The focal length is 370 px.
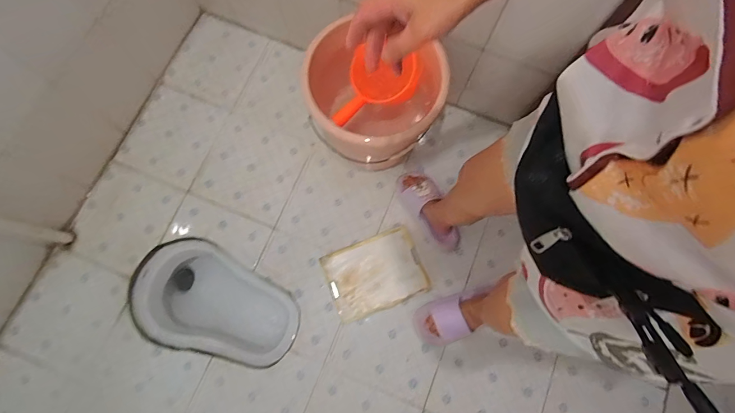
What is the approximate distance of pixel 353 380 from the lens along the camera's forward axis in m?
1.05

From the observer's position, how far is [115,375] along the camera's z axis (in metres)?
1.05

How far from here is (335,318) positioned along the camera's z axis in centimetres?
109.4

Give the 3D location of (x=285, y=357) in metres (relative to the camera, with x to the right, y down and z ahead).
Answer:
(-0.237, 0.437, 1.079)

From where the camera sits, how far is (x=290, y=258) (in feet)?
3.71

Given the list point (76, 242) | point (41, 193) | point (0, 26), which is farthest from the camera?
point (76, 242)

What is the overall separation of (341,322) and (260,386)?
289mm

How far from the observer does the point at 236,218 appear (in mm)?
1150

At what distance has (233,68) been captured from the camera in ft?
4.13

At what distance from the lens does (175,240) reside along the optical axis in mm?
1140

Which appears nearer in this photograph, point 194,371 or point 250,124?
point 194,371

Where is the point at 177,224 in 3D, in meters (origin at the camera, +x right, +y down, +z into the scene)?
(-0.582, 0.056, 1.141)

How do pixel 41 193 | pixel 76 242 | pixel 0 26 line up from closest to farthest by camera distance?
pixel 0 26 < pixel 41 193 < pixel 76 242

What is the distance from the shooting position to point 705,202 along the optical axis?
0.18 meters

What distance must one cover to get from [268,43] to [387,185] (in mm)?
645

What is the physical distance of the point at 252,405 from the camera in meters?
1.04

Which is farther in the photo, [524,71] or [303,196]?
[303,196]

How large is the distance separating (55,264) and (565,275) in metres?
1.33

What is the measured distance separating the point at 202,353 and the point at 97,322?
0.32m

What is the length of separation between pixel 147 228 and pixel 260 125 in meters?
0.47

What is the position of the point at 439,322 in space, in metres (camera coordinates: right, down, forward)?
(0.202, 0.328, 1.048)

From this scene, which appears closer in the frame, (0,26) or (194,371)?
(0,26)

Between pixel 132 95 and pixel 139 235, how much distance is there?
45.5 cm
